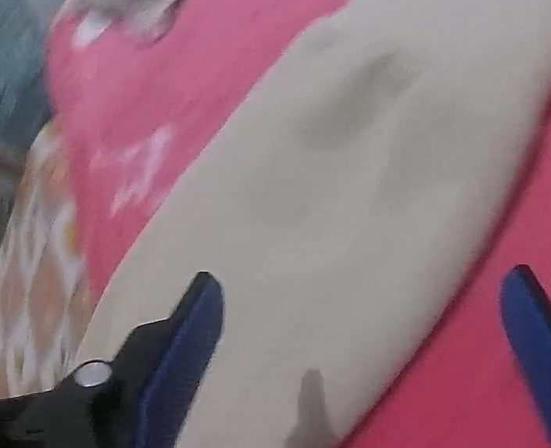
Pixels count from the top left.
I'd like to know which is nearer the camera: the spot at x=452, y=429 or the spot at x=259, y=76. The spot at x=452, y=429.
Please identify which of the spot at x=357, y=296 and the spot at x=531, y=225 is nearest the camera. The spot at x=531, y=225.
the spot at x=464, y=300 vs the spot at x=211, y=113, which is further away The spot at x=211, y=113.
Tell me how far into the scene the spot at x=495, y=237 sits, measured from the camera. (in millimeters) Approx. 139 millimeters.
